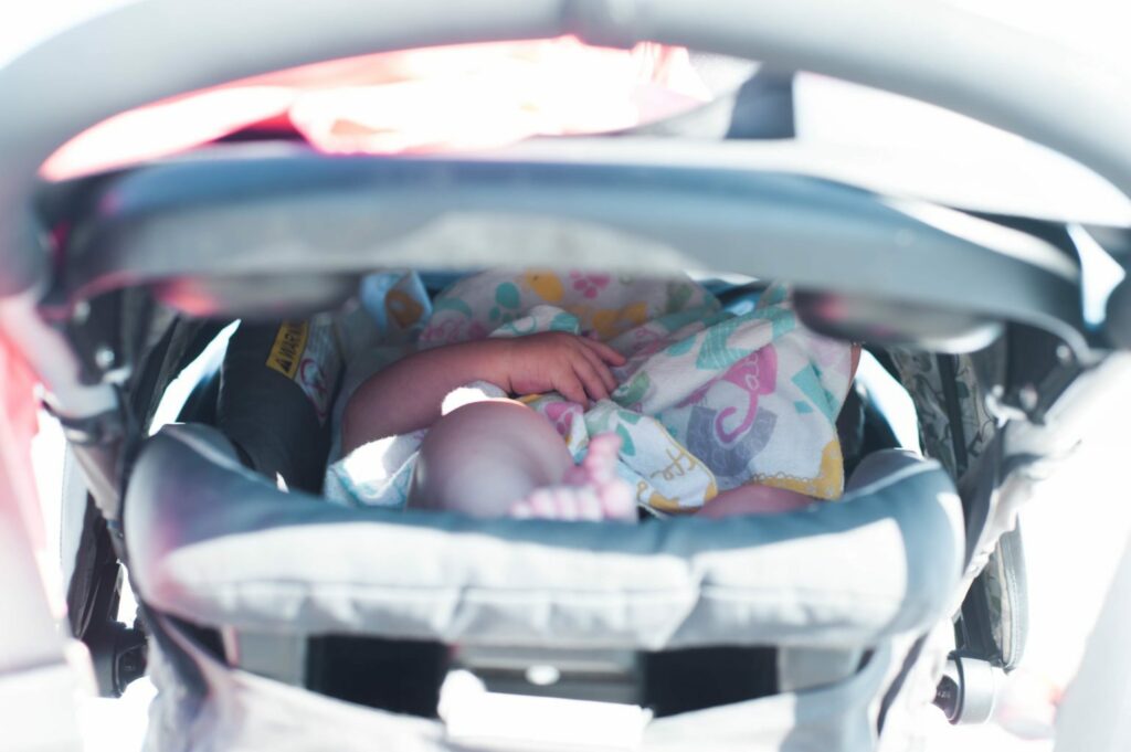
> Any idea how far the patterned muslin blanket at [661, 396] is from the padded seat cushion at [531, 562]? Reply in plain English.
The distance is about 14.3 inches.
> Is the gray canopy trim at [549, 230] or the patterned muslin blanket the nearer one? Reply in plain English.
The nearer one is the gray canopy trim.
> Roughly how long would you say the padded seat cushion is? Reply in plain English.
About 16.3 inches, I think.
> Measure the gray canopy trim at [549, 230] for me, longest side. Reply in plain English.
close to 17.1 inches
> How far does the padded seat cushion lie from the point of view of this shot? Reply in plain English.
That's 34.4 inches.
